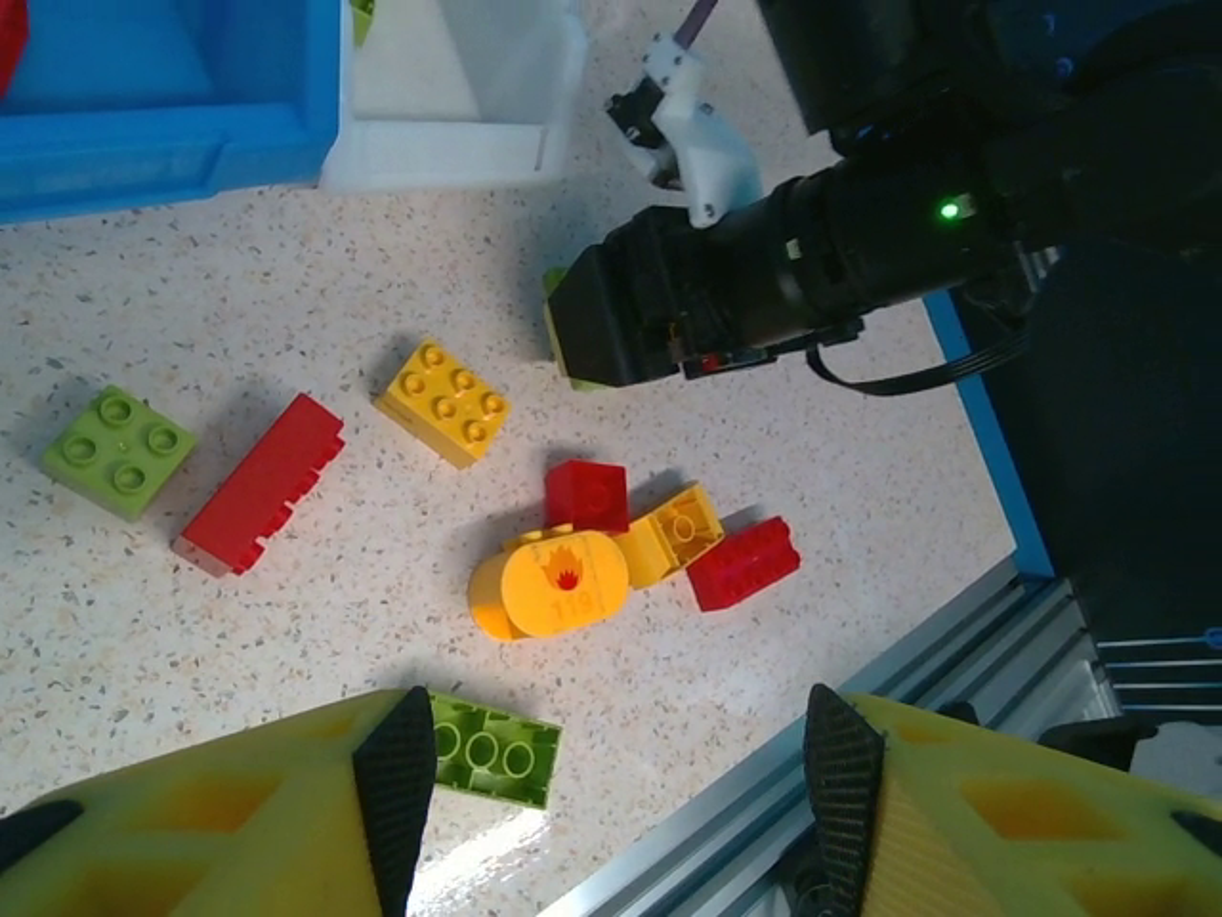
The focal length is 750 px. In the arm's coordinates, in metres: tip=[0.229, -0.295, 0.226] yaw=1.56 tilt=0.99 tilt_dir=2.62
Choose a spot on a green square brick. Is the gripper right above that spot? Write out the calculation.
Green square brick: pixel (121, 449)
Going straight down, the gripper lands at: (251, 722)
Gap right in the image ~ -0.056 m
Gap up in the image ~ 0.082 m
Image right, in the arm's axes = (cos(yaw), sin(yaw)) = (cos(1.56), sin(1.56)) = (0.011, 1.000)
Image up, in the arm's axes = (-sin(yaw), cos(yaw)) = (-1.000, 0.011)
Move = gap right * image right + gap up * image up = -0.056 * (0.011, 1.000) + 0.082 * (-1.000, 0.011) = (-0.083, -0.055) m
Target = tip + move = (0.229, -0.295) + (-0.083, -0.055) = (0.146, -0.350) m
Distance to move = sqrt((-0.083)**2 + (-0.055)**2) = 0.100 m
Lined up (within 0.02 m)? 0.100 >= 0.02, so no
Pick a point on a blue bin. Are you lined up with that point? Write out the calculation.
Blue bin: pixel (90, 94)
Going straight down, the gripper lands at: (251, 722)
Gap right in the image ~ -0.092 m
Gap up in the image ~ 0.220 m
Image right, in the arm's axes = (cos(yaw), sin(yaw)) = (cos(1.56), sin(1.56)) = (0.011, 1.000)
Image up, in the arm's axes = (-sin(yaw), cos(yaw)) = (-1.000, 0.011)
Move = gap right * image right + gap up * image up = -0.092 * (0.011, 1.000) + 0.220 * (-1.000, 0.011) = (-0.221, -0.090) m
Target = tip + move = (0.229, -0.295) + (-0.221, -0.090) = (0.008, -0.385) m
Distance to move = sqrt((-0.221)**2 + (-0.090)**2) = 0.239 m
Lined up (within 0.02 m)? 0.239 >= 0.02, so no
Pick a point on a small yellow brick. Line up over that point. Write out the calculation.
Small yellow brick: pixel (434, 400)
Going straight down, the gripper lands at: (251, 722)
Gap right in the image ~ 0.047 m
Gap up in the image ~ 0.127 m
Image right, in the arm's axes = (cos(yaw), sin(yaw)) = (cos(1.56), sin(1.56)) = (0.011, 1.000)
Image up, in the arm's axes = (-sin(yaw), cos(yaw)) = (-1.000, 0.011)
Move = gap right * image right + gap up * image up = 0.047 * (0.011, 1.000) + 0.127 * (-1.000, 0.011) = (-0.126, 0.048) m
Target = tip + move = (0.229, -0.295) + (-0.126, 0.048) = (0.103, -0.247) m
Distance to move = sqrt((-0.126)**2 + 0.048**2) = 0.135 m
Lined up already (within 0.02 m)? 0.135 >= 0.02, so no
